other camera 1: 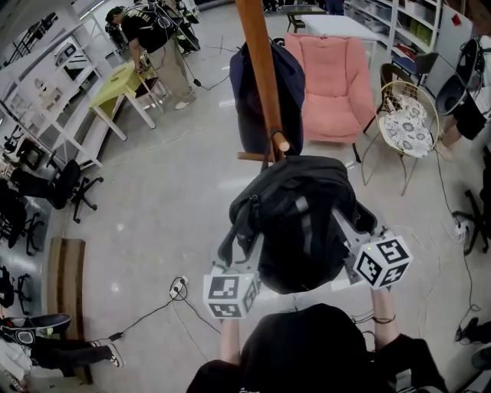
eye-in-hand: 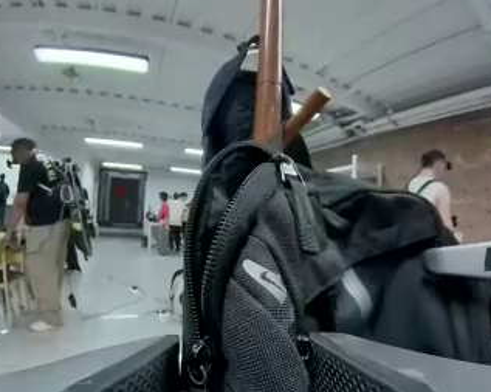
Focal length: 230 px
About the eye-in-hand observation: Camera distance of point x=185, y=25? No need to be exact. 2.1 m
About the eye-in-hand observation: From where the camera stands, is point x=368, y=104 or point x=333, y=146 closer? Point x=368, y=104
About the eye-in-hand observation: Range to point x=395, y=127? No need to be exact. 3.1 m
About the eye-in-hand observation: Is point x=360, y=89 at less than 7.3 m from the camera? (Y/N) Y
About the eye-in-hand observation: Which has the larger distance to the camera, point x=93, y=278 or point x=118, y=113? Point x=118, y=113
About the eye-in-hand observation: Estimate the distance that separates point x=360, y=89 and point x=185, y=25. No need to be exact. 2.4 m
